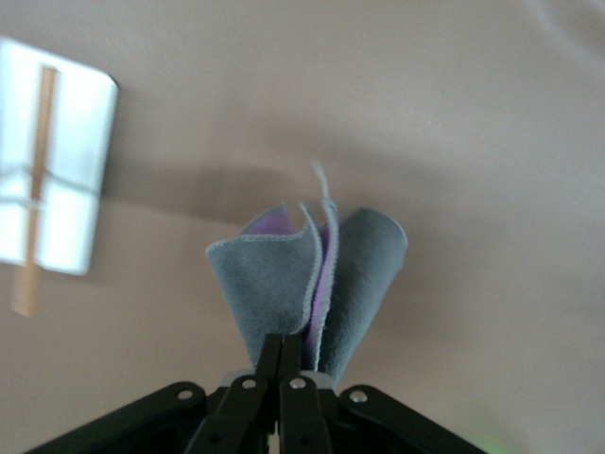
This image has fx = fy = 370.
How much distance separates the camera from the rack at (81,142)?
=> Close to 0.399 m.
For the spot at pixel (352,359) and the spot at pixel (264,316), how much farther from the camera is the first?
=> The spot at pixel (352,359) is farther by 0.438 m.
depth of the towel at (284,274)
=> The camera is 0.188 m from the towel at (284,274).
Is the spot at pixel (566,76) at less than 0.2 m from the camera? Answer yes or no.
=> No
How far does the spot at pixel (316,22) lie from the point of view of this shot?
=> Depth: 0.407 m.
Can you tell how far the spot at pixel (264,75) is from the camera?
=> 0.417 m from the camera.
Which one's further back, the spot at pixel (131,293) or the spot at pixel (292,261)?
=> The spot at pixel (131,293) sits farther back.
